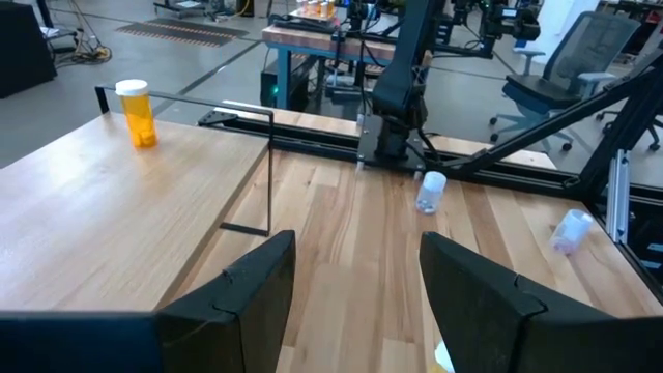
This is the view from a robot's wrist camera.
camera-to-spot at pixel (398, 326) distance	36.8 centimetres
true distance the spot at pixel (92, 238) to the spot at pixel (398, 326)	29.9 centimetres
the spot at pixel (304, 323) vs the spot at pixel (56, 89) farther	The spot at pixel (56, 89)
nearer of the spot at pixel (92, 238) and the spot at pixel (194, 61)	The spot at pixel (92, 238)
